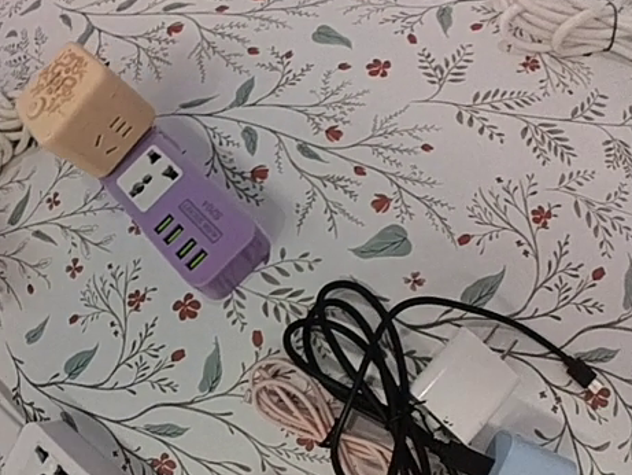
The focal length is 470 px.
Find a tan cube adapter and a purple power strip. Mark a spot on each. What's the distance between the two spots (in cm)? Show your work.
Tan cube adapter: at (80, 111), depth ≈ 22.8 cm
Purple power strip: at (187, 214), depth ≈ 25.9 cm
Difference across the image ≈ 7.7 cm
Depth difference = 25.9 − 22.8 = 3.1 cm
Total distance = √(difference across the image² + depth difference²) = √(7.7² + 3.1²) = 8.3 cm
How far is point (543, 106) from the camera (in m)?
0.243
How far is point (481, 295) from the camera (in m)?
0.233
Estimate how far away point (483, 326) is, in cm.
22.9
